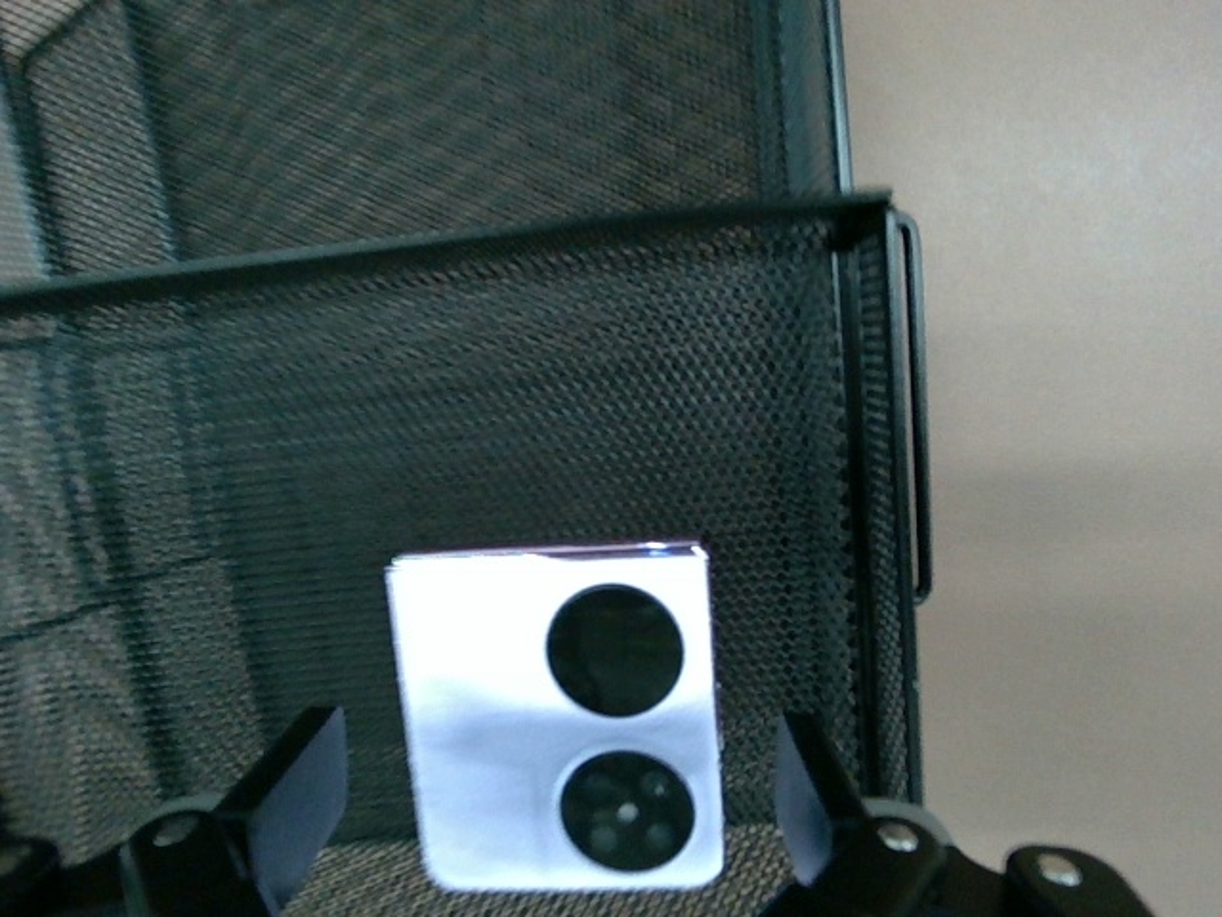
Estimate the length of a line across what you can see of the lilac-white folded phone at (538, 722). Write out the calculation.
Actual span ≈ 7.4 cm
Endpoints: (406, 730), (716, 712)
Apparent span = √((716 − 406)² + (730 − 712)²) = 311 px
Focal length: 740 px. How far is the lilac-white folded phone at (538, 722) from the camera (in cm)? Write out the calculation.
Distance from the camera = focal length × actual span / apparent span = 740 × 7.4 / 311 = 17.6 cm
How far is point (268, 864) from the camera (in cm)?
11.5
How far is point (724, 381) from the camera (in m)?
0.296
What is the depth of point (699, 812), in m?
0.172
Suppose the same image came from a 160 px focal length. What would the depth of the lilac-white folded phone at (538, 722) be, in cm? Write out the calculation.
Distance from the camera = focal length × actual span / apparent span = 160 × 7.4 / 311 = 3.8 cm
